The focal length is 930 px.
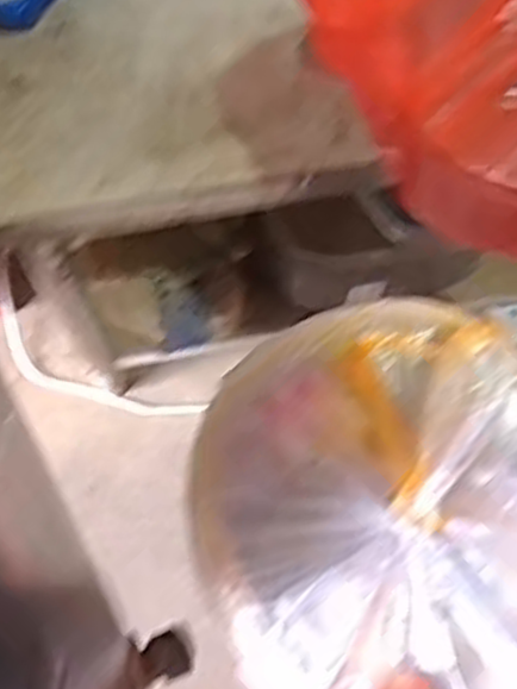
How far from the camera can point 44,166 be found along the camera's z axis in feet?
2.113

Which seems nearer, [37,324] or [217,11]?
[217,11]

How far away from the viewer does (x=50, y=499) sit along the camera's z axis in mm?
1015

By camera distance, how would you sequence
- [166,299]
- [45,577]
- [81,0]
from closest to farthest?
[81,0] → [45,577] → [166,299]

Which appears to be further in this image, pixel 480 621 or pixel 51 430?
pixel 51 430

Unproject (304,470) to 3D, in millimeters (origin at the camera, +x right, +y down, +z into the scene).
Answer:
(16, 45, 324)

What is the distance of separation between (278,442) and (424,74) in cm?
21.1

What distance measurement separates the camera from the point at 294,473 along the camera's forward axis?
1.066 ft

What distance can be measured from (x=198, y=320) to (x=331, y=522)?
0.850 meters

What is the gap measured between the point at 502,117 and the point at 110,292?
2.442ft

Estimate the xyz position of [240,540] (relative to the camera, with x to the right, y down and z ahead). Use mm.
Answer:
(-7, 72, 334)

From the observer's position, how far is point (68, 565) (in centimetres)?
99.3

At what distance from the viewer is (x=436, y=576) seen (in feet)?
1.066

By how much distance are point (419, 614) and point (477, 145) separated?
225 mm

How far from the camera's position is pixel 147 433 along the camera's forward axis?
1280 mm

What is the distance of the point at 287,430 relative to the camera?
1.059ft

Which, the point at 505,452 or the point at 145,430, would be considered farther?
the point at 145,430

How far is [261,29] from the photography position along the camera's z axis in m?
0.685

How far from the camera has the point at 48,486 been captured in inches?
39.91

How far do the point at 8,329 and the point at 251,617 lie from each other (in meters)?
1.030

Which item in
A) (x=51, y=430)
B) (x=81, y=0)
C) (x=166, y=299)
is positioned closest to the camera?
(x=81, y=0)

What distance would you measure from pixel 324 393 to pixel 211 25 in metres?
0.444

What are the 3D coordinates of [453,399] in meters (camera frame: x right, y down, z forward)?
(0.068, 0.019, 0.325)
